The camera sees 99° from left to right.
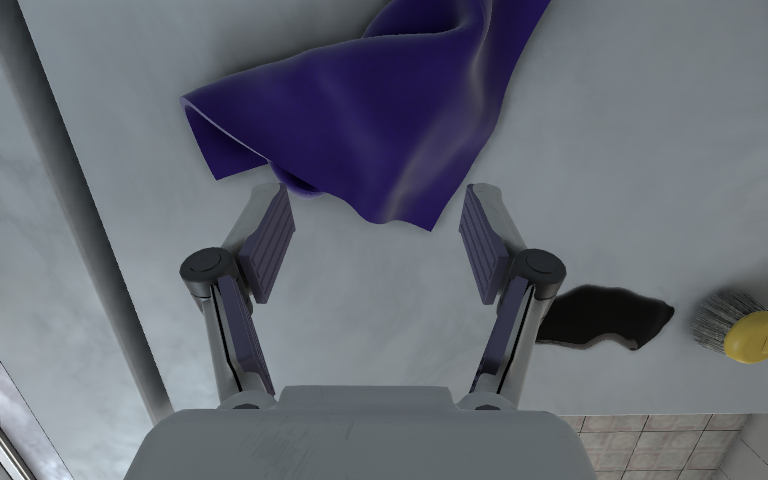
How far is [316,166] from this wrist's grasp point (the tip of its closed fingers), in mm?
68

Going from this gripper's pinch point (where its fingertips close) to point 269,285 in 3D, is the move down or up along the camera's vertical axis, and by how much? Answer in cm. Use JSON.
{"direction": "down", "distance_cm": 2.5}

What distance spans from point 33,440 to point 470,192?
0.464 meters

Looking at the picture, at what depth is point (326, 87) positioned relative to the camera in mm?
165

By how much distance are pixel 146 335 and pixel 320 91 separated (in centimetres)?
24.9

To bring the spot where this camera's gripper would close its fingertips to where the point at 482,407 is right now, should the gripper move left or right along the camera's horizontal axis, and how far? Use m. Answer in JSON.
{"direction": "right", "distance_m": 0.023}

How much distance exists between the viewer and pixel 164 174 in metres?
0.219

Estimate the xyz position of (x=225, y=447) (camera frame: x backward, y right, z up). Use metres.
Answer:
(-0.049, -0.024, -0.031)

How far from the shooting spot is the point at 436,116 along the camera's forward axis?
0.539 ft

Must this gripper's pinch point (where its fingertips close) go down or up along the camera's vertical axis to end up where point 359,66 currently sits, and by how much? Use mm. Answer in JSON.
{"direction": "up", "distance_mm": 72}

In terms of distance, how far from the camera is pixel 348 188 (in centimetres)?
19.4

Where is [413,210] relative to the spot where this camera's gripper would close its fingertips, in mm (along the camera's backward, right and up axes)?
(-86, 23, 11)

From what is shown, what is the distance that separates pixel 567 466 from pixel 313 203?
8.01 inches

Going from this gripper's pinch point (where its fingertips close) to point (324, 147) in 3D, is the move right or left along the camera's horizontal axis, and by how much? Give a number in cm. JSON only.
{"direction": "left", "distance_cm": 3.0}

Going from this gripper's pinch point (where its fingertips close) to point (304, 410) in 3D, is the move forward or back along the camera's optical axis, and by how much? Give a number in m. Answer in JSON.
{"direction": "back", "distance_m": 0.081}

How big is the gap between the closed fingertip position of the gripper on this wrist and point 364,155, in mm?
59

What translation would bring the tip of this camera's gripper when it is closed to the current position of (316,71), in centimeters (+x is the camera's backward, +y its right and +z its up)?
(-2.7, -3.0, 7.4)

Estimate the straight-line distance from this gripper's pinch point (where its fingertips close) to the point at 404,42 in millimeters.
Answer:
81

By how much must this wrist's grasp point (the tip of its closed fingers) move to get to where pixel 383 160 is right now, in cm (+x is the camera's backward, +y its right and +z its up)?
(-4.0, 0.3, 3.4)

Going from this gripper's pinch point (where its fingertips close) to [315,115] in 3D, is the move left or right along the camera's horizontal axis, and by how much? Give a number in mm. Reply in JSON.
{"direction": "left", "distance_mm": 33}
